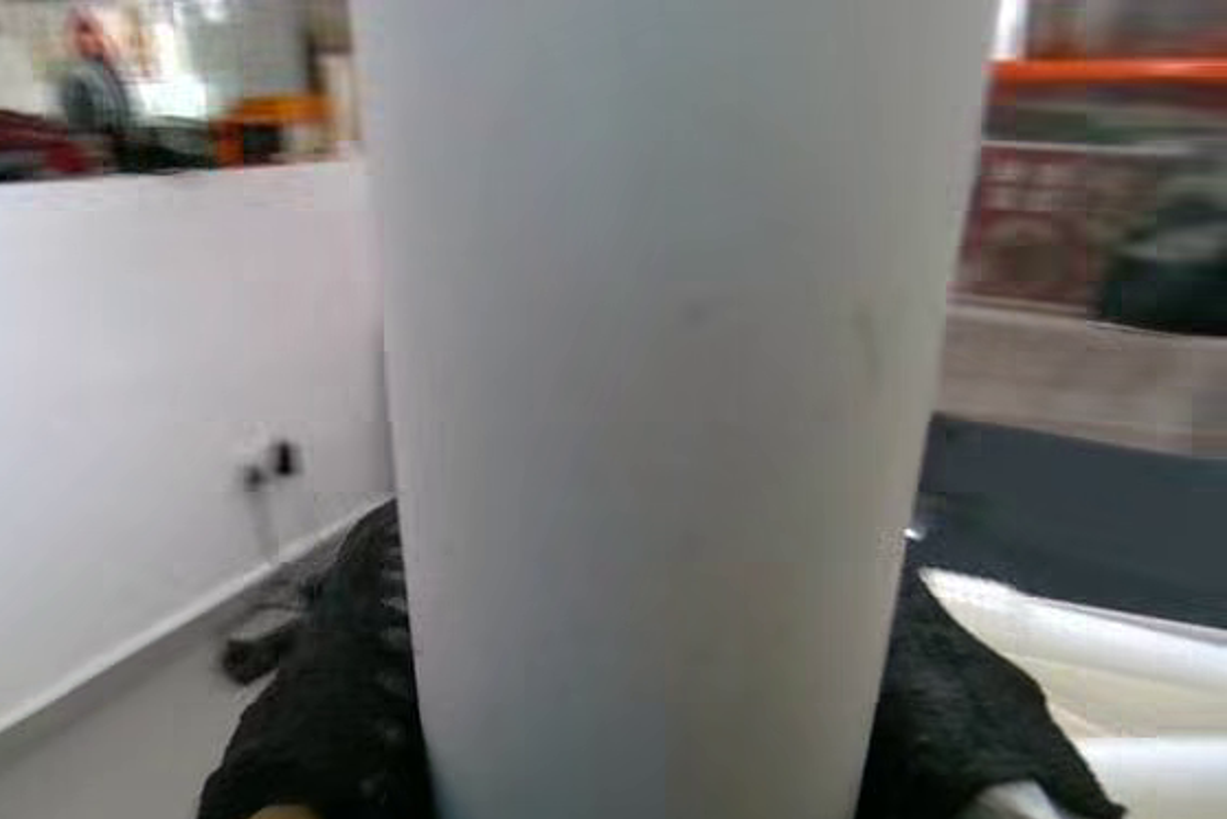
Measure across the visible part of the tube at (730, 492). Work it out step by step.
Actual size ~ 3.5 cm
Endpoints: (398, 492), (914, 492)
Apparent size = 914 - 398 = 516 px
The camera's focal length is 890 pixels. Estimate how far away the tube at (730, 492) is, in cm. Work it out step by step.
Distance = focal length * actual size / apparent size = 890 * 3.5 / 516 = 6.0 cm
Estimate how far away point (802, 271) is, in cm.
5.3
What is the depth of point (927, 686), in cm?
6.4
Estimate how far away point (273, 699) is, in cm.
6.4
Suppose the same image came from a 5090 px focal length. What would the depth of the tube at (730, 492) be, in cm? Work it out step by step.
Distance = focal length * actual size / apparent size = 5090 * 3.5 / 516 = 34.5 cm
